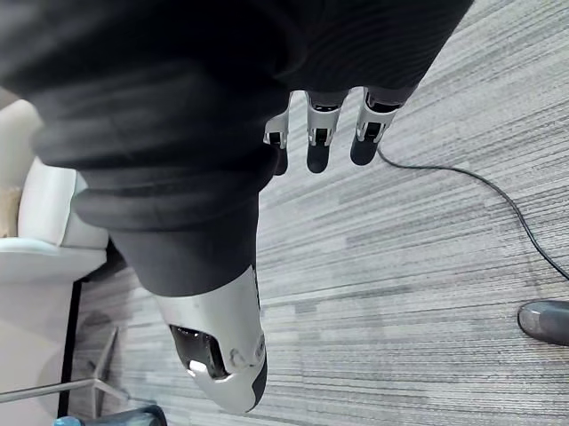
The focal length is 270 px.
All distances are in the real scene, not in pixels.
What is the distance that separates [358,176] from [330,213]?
124 mm

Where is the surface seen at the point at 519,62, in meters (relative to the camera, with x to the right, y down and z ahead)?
(0.497, -0.331, 0.540)

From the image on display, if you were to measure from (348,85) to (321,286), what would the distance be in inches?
26.01

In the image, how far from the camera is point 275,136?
0.15 meters

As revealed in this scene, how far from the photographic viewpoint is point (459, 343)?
51.3cm

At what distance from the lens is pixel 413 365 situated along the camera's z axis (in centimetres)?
54.9

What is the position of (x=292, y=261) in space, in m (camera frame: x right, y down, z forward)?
(0.042, 0.111, 0.784)

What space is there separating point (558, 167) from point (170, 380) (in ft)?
4.14

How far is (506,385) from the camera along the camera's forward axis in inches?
18.14

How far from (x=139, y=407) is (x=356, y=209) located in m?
1.18

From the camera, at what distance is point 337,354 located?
0.65 meters

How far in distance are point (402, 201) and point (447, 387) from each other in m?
0.39

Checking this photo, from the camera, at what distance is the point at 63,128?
5.2 centimetres

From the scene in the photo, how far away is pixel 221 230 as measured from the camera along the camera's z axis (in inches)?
2.50

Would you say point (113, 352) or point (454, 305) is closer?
point (454, 305)

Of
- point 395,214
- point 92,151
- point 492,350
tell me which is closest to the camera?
point 92,151

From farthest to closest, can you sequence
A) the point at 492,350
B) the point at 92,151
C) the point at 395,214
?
the point at 395,214, the point at 492,350, the point at 92,151

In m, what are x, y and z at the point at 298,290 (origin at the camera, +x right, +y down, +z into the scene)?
(0.058, 0.188, 0.750)

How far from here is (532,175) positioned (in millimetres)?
494

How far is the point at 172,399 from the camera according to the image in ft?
3.20

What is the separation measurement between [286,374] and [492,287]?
521mm

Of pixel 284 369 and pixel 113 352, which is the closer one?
pixel 284 369
